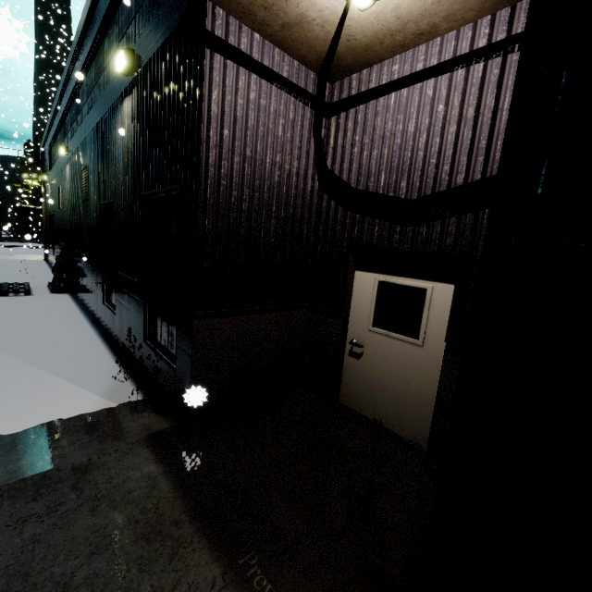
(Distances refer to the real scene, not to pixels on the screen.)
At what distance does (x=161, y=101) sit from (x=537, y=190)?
15.6 ft

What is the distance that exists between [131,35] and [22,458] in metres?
7.04

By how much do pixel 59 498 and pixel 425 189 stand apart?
4.84 m

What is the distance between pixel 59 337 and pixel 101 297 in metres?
1.32

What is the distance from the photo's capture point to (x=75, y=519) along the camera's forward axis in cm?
246

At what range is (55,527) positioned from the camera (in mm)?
2371

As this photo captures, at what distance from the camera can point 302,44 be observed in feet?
12.1

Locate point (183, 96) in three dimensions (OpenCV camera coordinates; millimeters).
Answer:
(-1387, -2461, 3654)

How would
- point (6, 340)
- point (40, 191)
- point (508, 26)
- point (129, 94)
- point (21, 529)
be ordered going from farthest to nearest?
point (40, 191)
point (6, 340)
point (129, 94)
point (508, 26)
point (21, 529)

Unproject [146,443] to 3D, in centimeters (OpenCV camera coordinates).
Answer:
(-173, 171, 343)

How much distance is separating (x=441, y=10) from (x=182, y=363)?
4.94m

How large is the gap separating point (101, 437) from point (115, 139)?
579cm

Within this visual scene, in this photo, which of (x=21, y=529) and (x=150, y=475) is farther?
(x=150, y=475)

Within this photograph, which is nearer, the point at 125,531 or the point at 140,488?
the point at 125,531

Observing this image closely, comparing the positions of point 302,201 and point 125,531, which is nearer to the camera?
point 125,531

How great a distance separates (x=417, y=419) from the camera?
3865 millimetres

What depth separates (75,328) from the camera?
7.71 metres

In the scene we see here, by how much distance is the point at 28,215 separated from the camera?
140ft

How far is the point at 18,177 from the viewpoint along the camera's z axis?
49.7 m

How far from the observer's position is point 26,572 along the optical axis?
205cm

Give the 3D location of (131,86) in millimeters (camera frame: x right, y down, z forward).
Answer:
(-2877, -3672, 5188)

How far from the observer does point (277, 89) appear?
12.8 feet

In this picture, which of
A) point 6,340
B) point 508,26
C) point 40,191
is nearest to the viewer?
point 508,26
